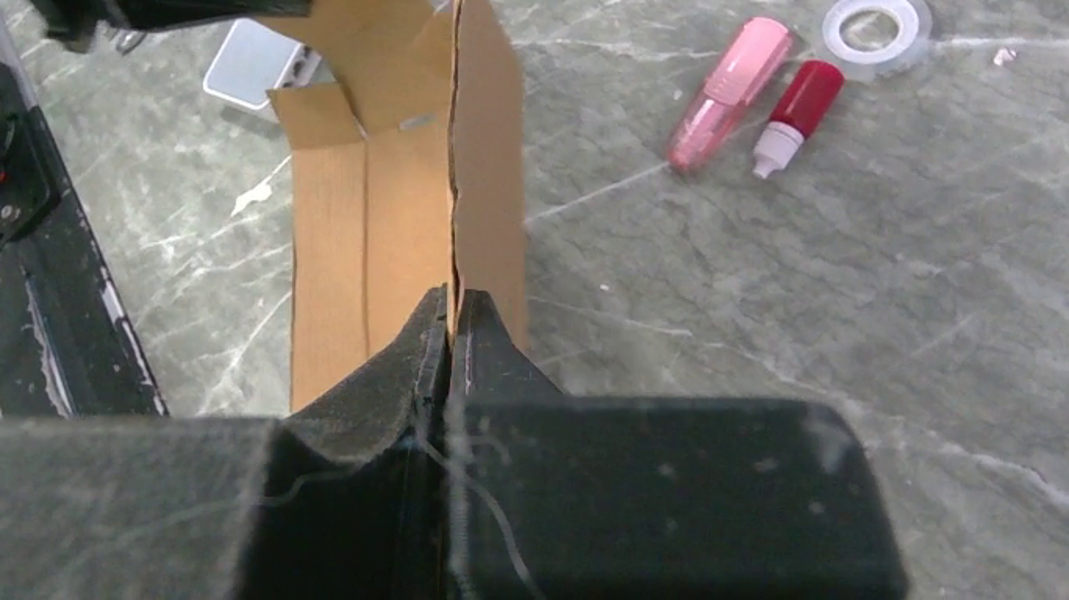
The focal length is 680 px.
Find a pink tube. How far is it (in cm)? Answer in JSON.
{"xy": [763, 44], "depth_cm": 33.0}
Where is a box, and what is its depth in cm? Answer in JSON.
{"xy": [404, 135], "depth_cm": 36.4}
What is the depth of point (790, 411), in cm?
3.4
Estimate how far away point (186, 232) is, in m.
0.462
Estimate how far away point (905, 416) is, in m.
0.270
